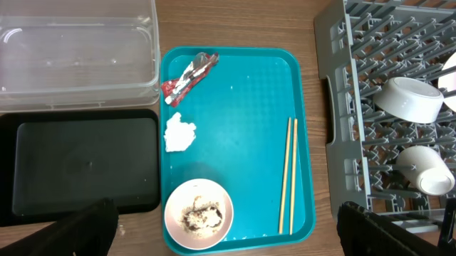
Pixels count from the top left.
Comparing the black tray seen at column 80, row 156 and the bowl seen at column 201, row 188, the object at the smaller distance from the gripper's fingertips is the bowl.
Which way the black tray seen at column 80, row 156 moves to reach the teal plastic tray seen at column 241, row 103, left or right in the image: right.
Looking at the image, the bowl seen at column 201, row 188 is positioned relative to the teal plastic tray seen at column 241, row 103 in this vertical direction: down.
